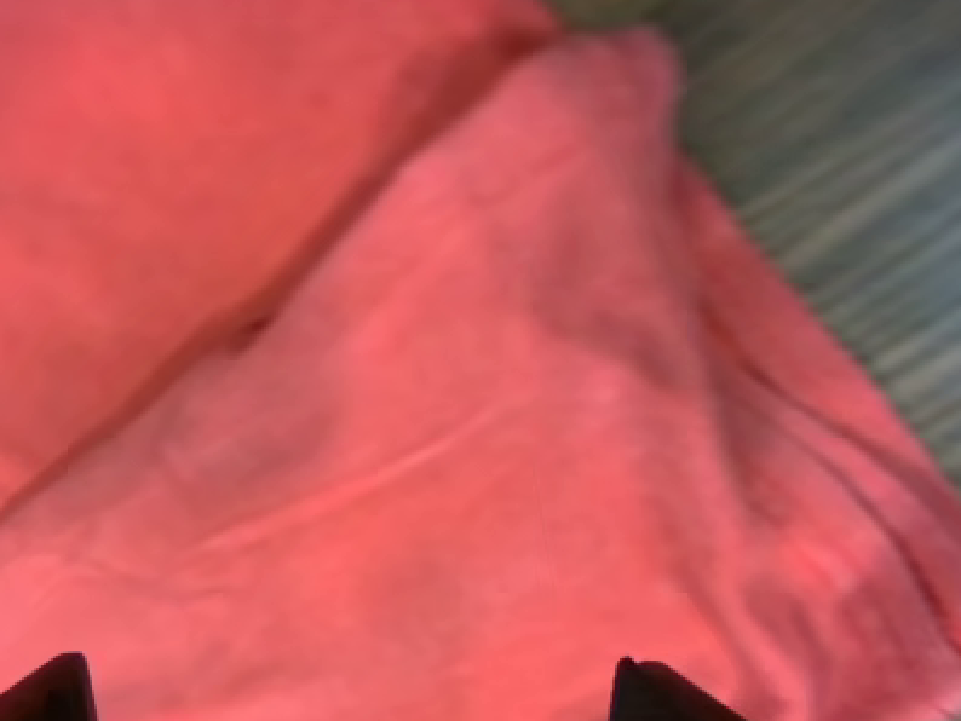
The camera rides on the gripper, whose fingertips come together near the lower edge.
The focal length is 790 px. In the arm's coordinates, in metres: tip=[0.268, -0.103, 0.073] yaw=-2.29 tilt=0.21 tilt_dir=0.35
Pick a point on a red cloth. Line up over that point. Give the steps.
Red cloth: pixel (541, 460)
Where the gripper would land: (443, 445)
Offset right in the picture ≈ 0.021 m
Offset up in the picture ≈ -0.003 m
Picture right, in the arm's axes = (cos(yaw), sin(yaw)) = (cos(-2.29), sin(-2.29)) = (-0.659, -0.752)
Picture up, in the arm's axes = (-sin(yaw), cos(yaw)) = (0.752, -0.659)
Move = offset right × picture right + offset up × picture up = 0.021 × (-0.659, -0.752) + (-0.003) × (0.752, -0.659) = (-0.016, -0.014) m
New position = tip + move = (0.268, -0.103) + (-0.016, -0.014) = (0.252, -0.117) m
Length of the move = √((-0.016)² + (-0.014)²) = 0.021 m
Lined up to begin with (within 0.02 m)? 0.021 ≥ 0.02, so no
